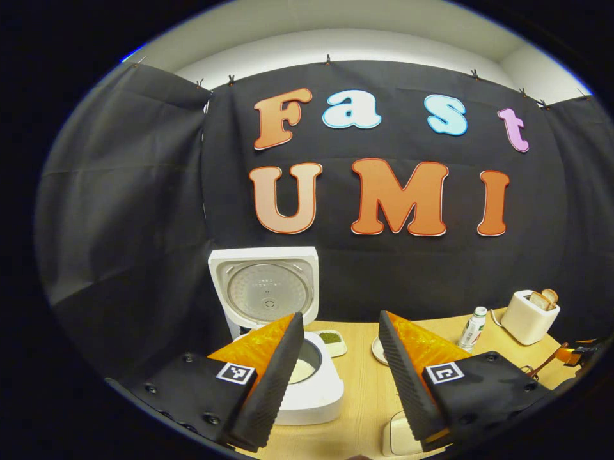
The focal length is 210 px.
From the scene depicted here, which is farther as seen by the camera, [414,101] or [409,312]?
[409,312]

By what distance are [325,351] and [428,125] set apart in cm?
85.5

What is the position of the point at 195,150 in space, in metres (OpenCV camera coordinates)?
(-0.564, -0.435, 0.827)

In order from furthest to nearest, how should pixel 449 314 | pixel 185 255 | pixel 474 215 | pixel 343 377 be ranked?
pixel 185 255
pixel 449 314
pixel 474 215
pixel 343 377

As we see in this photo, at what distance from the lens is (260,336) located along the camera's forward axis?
0.107m

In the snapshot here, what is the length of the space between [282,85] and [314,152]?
449 millimetres

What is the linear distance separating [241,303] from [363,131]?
73.2 centimetres

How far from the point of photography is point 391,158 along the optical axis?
0.625 m

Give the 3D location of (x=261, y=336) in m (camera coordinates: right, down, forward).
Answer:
(-0.031, 0.073, 0.107)

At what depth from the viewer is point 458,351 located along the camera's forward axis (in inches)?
2.50

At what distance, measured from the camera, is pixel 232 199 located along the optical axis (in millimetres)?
898

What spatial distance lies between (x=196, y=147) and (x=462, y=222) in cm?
120.8

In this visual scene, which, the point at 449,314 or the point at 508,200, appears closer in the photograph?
the point at 508,200

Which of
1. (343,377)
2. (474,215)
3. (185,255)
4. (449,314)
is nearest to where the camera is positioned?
(343,377)

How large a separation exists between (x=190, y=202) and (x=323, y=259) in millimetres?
671

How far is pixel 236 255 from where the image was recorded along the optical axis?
395 millimetres

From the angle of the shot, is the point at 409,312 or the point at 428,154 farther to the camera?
the point at 409,312

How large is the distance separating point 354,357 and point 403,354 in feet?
1.885

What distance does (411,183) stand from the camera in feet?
2.011

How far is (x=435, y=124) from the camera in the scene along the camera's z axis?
0.537 m

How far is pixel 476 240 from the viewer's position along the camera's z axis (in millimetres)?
544

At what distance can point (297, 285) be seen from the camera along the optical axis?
0.438 metres

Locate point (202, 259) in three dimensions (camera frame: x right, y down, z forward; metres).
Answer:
(-0.511, 0.154, 0.891)
